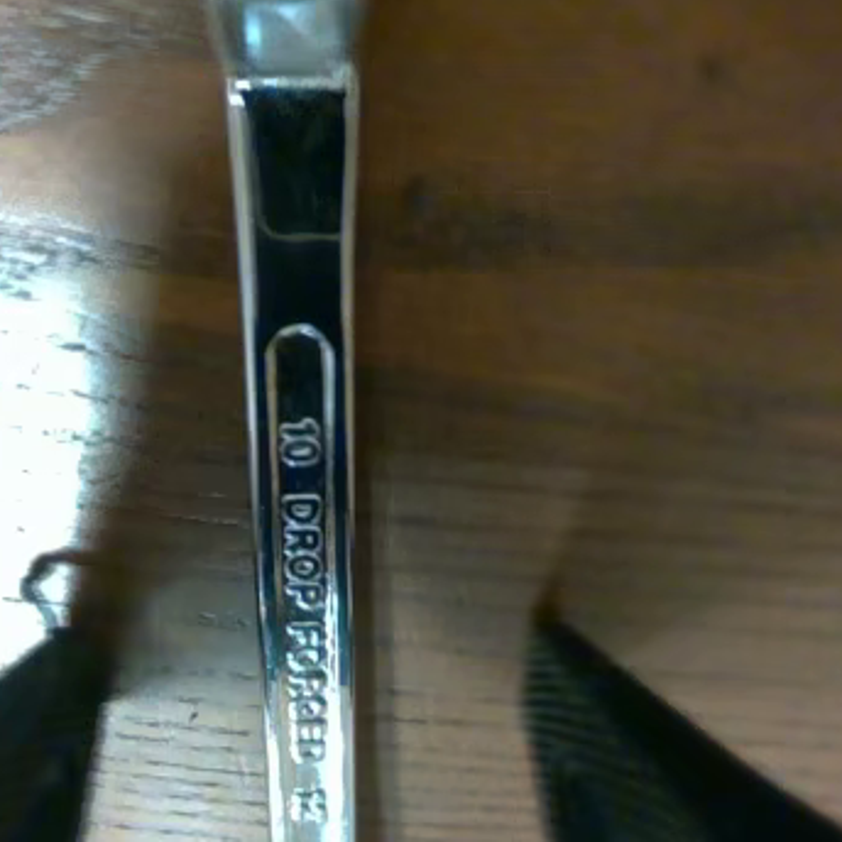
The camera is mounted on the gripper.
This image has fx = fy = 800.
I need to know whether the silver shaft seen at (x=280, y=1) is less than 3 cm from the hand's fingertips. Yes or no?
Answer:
no
